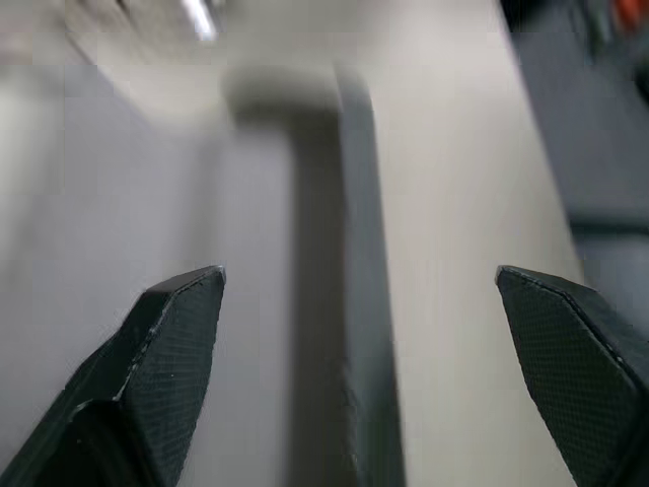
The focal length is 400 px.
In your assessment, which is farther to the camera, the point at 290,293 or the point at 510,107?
the point at 510,107

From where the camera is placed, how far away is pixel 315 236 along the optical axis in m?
0.153

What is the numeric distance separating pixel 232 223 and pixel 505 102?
14.7 centimetres

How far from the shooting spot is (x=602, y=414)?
2.45 inches

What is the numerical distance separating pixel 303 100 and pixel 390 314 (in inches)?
4.01

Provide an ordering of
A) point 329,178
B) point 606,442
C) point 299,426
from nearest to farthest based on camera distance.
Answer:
point 606,442
point 299,426
point 329,178

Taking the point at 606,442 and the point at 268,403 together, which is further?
the point at 268,403

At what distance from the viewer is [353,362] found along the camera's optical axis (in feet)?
0.434

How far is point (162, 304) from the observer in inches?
2.74

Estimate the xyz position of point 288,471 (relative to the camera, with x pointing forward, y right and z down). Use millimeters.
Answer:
(117, -11, 67)

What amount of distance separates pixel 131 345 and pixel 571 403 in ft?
0.247

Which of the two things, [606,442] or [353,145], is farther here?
[353,145]

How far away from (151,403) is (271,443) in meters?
0.068

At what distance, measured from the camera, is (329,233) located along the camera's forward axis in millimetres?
153

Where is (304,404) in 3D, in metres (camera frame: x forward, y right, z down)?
(0.126, -0.007, 0.050)

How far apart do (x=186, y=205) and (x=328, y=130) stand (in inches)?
2.65

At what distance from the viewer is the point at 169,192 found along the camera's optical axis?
0.156 metres

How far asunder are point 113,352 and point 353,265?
3.83 inches

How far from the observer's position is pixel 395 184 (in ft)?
0.543

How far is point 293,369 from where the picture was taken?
0.427ft

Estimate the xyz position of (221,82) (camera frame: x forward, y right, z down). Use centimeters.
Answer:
(18.0, -4.8, -7.3)

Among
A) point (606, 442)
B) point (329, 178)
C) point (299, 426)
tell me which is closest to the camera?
point (606, 442)

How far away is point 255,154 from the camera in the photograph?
166 millimetres
